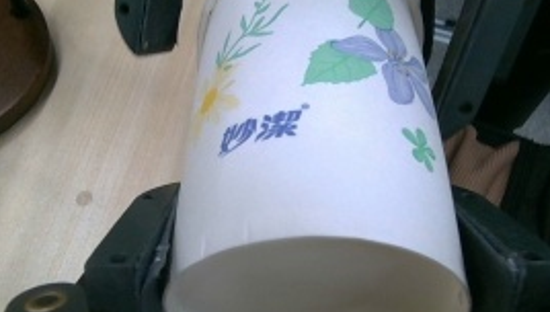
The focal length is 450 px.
**Work out how far the surface at x=15, y=290 is from the surface at x=140, y=189.**
~5.8 centimetres

**Does the surface at x=113, y=274 lie beyond 3.1 centimetres of the camera? Return a boolean.**
true

**Is the surface at x=425, y=99 farther from the camera than the surface at x=140, y=189, or is it the other way around?**
the surface at x=140, y=189

**Which has the larger depth value, the surface at x=376, y=124 or the surface at x=15, y=290?**
the surface at x=15, y=290

**At what distance from the camera does the surface at x=81, y=134 appear?**
~18.9 centimetres

**please estimate depth for the surface at x=362, y=302**
~6.8 centimetres

